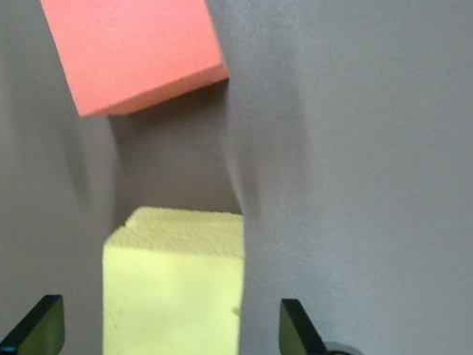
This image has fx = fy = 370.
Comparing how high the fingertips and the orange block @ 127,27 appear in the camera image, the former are lower.
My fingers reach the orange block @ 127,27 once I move 14 mm left, 120 mm up and 21 mm back.
